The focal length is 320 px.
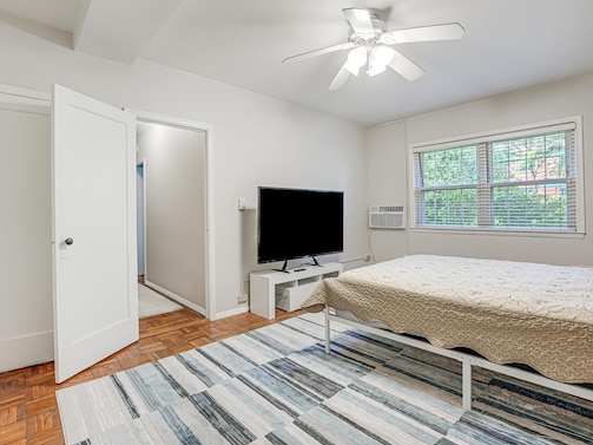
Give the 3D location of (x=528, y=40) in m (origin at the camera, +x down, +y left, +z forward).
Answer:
(-1.44, -1.83, 2.57)

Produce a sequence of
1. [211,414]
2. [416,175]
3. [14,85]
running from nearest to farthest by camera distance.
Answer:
[211,414] < [14,85] < [416,175]

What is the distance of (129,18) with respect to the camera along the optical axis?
1976 mm

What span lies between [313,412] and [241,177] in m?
2.39

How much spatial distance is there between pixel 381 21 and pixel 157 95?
197 centimetres

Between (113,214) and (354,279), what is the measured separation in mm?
1933

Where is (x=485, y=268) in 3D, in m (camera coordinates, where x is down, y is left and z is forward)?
(0.37, -1.54, 2.71)

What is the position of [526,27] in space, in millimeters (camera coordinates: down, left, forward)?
(-1431, -1681, 2381)

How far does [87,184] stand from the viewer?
7.32 ft

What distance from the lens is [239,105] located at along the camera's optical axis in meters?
3.44

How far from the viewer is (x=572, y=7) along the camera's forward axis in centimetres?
215

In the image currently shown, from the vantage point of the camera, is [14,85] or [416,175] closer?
[14,85]

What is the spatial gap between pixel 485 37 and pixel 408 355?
2508 mm

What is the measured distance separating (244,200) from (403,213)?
248 cm

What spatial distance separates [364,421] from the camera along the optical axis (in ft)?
5.62

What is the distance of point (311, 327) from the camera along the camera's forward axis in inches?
120

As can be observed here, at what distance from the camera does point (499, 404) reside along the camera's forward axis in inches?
74.0

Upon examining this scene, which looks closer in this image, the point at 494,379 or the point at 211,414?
the point at 211,414

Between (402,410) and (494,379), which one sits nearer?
(402,410)

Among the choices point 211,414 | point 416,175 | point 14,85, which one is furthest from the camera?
point 416,175

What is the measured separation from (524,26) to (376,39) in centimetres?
112

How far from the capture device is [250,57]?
2.72 metres

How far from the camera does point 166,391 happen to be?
197 cm
